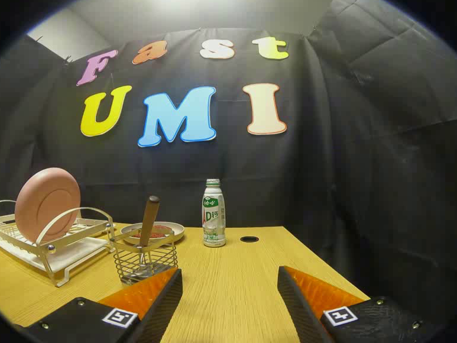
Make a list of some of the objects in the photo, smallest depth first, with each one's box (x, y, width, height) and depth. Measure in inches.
brown handled utensil: [134, 196, 26, 81]; 7.3 in
white bottle: [202, 179, 24, 68]; 18.9 in
yellow letter: [80, 85, 52, 52]; 28.1 in
blue letter: [138, 86, 78, 61]; 28.7 in
orange letter: [242, 83, 45, 52]; 28.7 in

